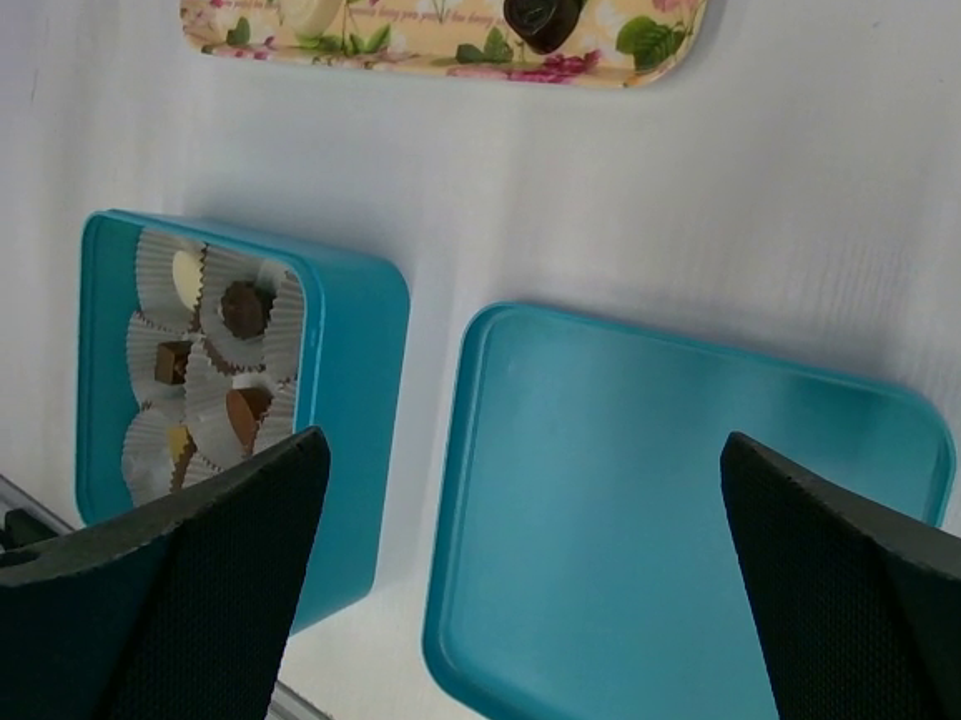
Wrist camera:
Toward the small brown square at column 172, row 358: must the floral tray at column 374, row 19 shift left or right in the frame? left
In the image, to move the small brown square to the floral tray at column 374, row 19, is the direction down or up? up
